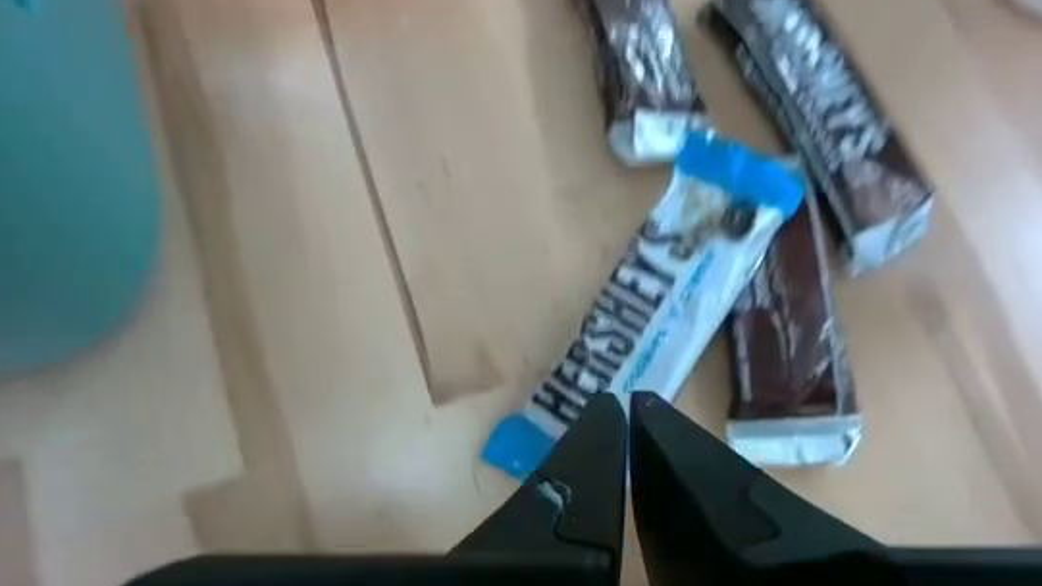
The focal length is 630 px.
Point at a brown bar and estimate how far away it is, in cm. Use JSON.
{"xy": [763, 16], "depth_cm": 16.7}
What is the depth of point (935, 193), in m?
0.172
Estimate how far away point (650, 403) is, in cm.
10.1
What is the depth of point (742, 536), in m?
0.061
